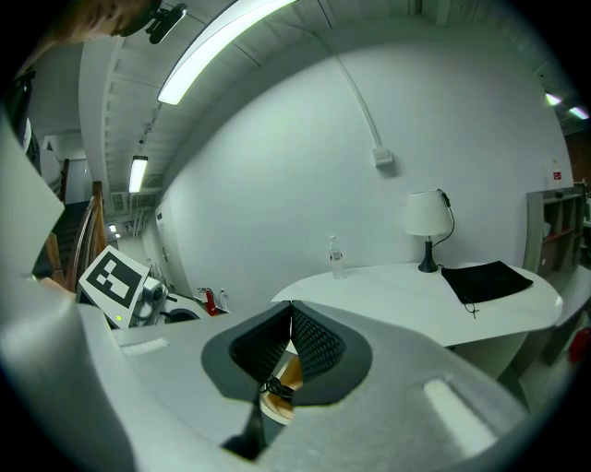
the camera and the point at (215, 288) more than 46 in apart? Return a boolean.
true

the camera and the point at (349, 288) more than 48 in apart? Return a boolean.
false

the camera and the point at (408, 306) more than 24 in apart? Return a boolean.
false

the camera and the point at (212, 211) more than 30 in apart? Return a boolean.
true

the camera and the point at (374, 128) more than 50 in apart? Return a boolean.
false

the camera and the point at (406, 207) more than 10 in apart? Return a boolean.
true

